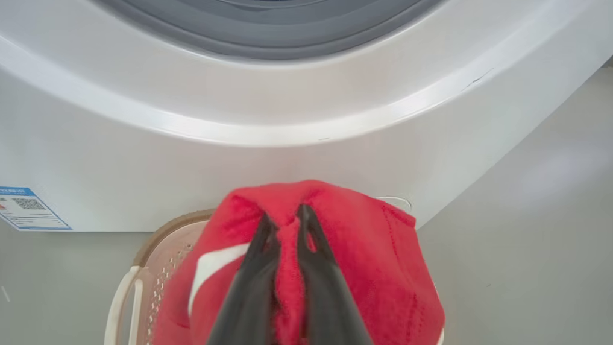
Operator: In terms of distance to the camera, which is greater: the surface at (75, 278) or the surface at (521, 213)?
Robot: The surface at (521, 213)
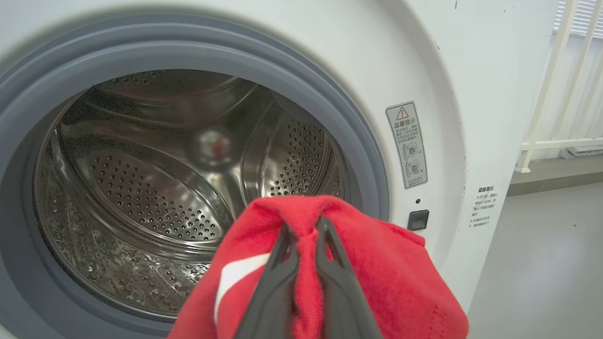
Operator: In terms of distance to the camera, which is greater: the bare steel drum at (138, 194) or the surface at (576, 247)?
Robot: The surface at (576, 247)
